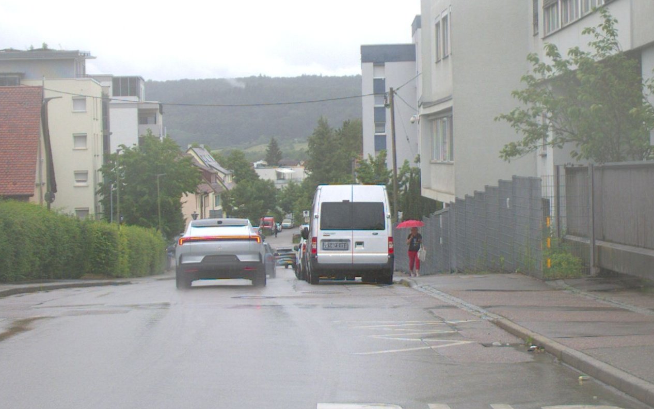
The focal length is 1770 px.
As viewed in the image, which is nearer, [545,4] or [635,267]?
[635,267]

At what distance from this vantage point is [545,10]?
6178 centimetres

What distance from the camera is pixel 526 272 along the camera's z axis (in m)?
39.6

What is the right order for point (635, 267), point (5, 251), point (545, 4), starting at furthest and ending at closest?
point (545, 4), point (5, 251), point (635, 267)

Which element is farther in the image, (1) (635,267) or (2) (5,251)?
(2) (5,251)

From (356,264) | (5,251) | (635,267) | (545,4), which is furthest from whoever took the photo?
(545,4)

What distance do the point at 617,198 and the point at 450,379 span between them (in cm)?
2058

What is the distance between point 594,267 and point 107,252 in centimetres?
3466

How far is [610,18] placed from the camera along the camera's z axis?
4673 centimetres

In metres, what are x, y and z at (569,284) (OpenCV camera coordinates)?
(4.76, 1.55, 34.82)

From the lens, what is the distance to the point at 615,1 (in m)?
46.5

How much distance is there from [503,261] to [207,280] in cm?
936

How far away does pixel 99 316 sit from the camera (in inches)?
1009

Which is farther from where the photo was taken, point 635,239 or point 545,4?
point 545,4

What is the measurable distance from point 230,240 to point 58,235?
62.6 feet

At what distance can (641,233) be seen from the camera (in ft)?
108

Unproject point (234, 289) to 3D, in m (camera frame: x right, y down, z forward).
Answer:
(-1.95, 1.78, 37.36)

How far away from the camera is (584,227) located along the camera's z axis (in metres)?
39.2

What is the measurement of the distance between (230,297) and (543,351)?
19.3m

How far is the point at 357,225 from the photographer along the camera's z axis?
40.7m

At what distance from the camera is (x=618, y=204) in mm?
35208

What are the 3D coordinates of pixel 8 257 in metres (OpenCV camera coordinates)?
(-8.32, 1.37, 46.07)

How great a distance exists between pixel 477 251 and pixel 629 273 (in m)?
16.0
